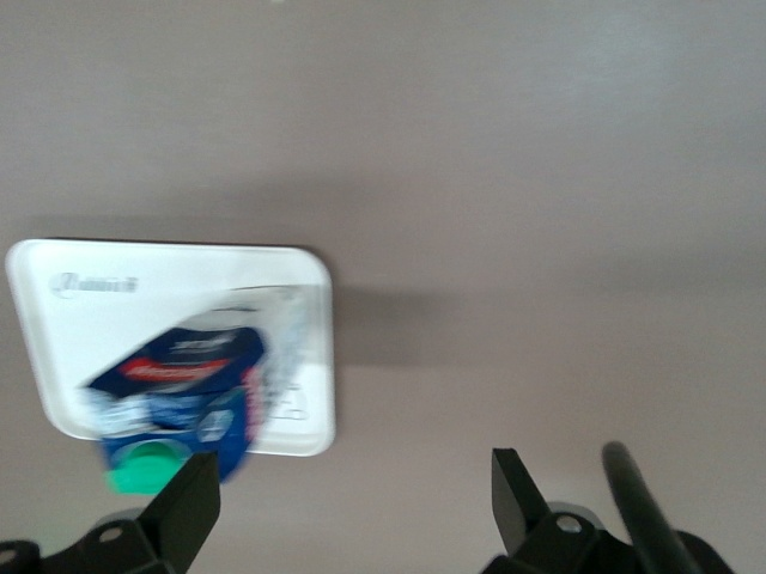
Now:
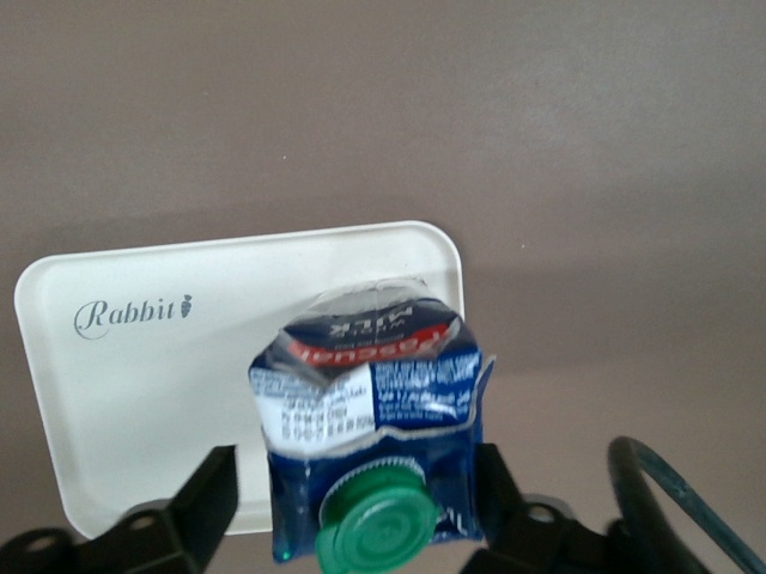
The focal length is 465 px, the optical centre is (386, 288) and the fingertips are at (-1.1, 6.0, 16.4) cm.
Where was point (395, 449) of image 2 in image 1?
[155, 435]
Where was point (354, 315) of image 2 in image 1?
[200, 332]
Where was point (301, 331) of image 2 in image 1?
[157, 344]
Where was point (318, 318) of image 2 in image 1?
[176, 331]
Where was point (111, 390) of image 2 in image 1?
[80, 335]
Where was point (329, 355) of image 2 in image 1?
[159, 370]
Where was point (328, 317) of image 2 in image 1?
[183, 331]
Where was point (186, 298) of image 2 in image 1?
[132, 279]
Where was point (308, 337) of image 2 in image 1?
[158, 351]
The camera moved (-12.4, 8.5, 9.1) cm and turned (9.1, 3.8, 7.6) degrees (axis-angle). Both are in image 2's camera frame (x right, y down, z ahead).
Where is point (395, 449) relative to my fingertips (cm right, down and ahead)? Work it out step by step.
In image 1: (155, 435)
Lens distortion: small
Without the rotation = (155, 435) rotated by (-9.1, -3.8, -7.6) degrees = (126, 564)
Parallax in x = 126 - 395 = -269 px
Pixels from centre = 126 - 386 = -260 px
Depth = (focal length * move right - pixels from centre * move ahead) / parallax = (465 * (-12.4) - (-260) * 9.1) / (-269) = (-5766 - (-2366)) / (-269) = -3400 / (-269) = 12.6 cm
Right of the camera = (x - centre x) * depth / focal length = (395 - 386) * 12.6 / 465 = 0.2 cm
Down from the camera = (y - centre y) * depth / focal length = (449 - 288) * 12.6 / 465 = 4.4 cm
Offset = (right, down, depth) - fingertips = (0.2, 4.4, 12.6) - (-1.1, 6.0, 16.4) = (1.3, -1.6, -3.8) cm
Between the fingers? no
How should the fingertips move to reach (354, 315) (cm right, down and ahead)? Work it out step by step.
In image 1: (200, 332)
Lens distortion: small
Without the rotation = (200, 332) rotated by (-9.1, -3.8, -7.6) degrees = (169, 439)
Parallax in x = 169 - 354 = -185 px
Pixels from centre = 169 - 386 = -217 px
Depth = (focal length * move right - pixels from centre * move ahead) / parallax = (465 * (-12.4) - (-217) * 9.1) / (-185) = (-5766 - (-1974.7)) / (-185) = -3791.3 / (-185) = 20.5 cm
Right of the camera = (x - centre x) * depth / focal length = (354 - 386) * 20.5 / 465 = -1.4 cm
Down from the camera = (y - centre y) * depth / focal length = (315 - 288) * 20.5 / 465 = 1.2 cm
Offset = (right, down, depth) - fingertips = (-1.4, 1.2, 20.5) - (-1.1, 6.0, 16.4) = (-0.3, -4.8, 4.1) cm
Between the fingers? no
